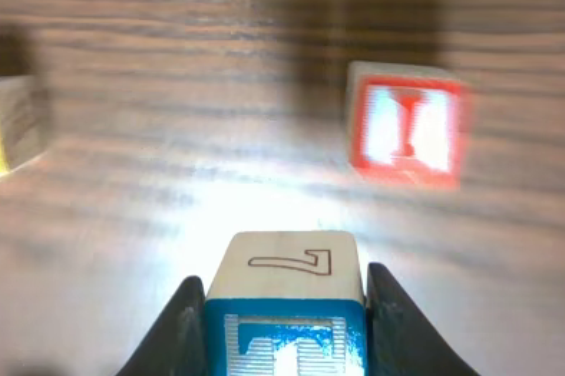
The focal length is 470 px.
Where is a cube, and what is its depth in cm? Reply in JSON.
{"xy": [284, 309], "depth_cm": 7.9}
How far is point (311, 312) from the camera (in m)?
0.079
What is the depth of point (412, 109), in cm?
12.7
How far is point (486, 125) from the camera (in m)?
0.156
